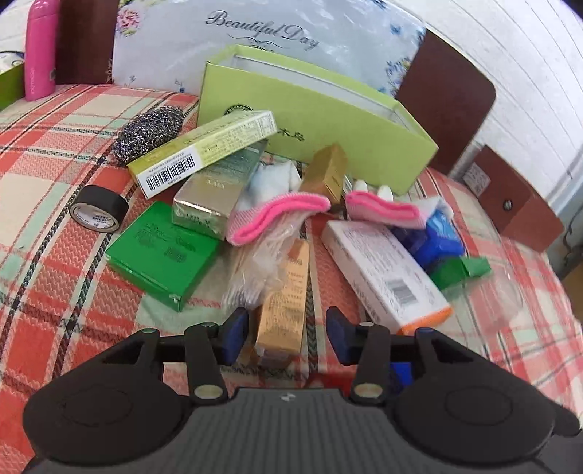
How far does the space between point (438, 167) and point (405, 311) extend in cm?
45.1

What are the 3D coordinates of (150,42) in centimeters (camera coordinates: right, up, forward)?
(-21.6, 32.2, 29.3)

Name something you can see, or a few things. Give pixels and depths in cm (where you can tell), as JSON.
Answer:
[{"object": "plaid tablecloth", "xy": [47, 226]}, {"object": "barcoded yellow-green box", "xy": [208, 153], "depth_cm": 18.4}, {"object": "gold box", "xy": [284, 303], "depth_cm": 13.8}, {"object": "black tape roll", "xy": [98, 212], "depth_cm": 15.4}, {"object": "pink bottle", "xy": [40, 47]}, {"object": "green box", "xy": [164, 252], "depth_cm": 15.6}]

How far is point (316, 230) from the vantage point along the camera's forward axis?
24.0 cm

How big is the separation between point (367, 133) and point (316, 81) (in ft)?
0.533

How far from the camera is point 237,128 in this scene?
19.0 cm

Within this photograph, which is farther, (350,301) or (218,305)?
(350,301)

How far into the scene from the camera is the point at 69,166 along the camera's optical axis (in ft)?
0.622

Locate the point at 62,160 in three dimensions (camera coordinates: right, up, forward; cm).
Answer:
(-22.6, 8.6, 19.0)

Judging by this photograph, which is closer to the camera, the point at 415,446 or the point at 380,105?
the point at 415,446

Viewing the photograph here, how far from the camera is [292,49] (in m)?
0.331

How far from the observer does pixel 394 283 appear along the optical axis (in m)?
0.191

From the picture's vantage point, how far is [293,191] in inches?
9.54

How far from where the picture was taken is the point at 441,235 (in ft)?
0.710

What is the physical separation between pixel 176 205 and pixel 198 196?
15 millimetres

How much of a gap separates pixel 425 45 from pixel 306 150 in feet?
0.996

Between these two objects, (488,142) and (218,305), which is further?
(488,142)

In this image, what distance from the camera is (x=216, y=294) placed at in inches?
6.75
